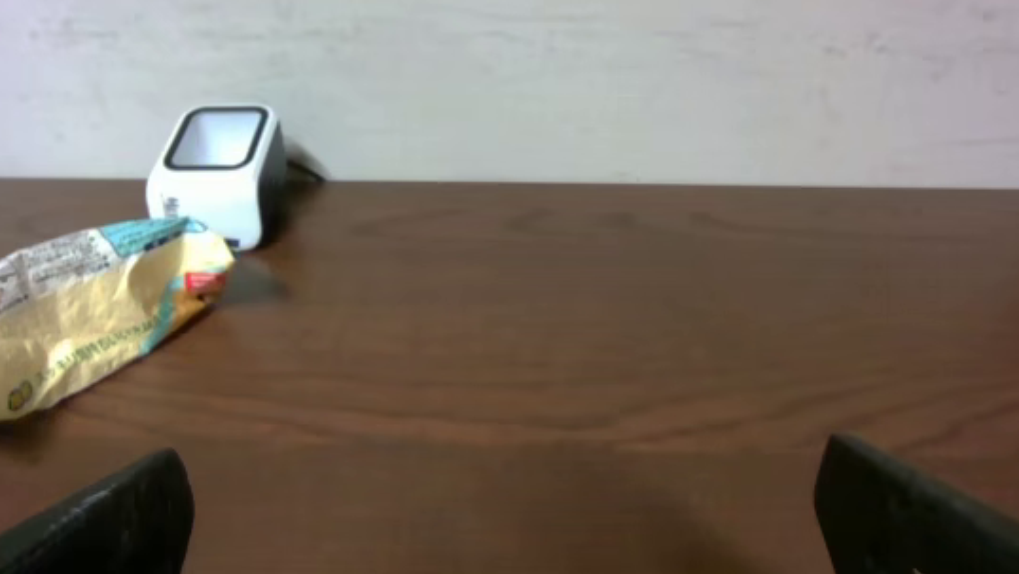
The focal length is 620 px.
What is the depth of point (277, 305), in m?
0.429
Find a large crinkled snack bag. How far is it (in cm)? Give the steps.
Pixel: (74, 305)
Edge pixels: (18, 252), (88, 384)
Span in pixels = sqrt((88 - 18)^2 + (384 - 252)^2) = 149 px
Physical span ≈ 8.2 cm
Distance = focal length * physical span / span in pixels = 620 * 8.2 / 149 = 34.1 cm
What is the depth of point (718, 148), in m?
0.581
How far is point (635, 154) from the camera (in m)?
0.587
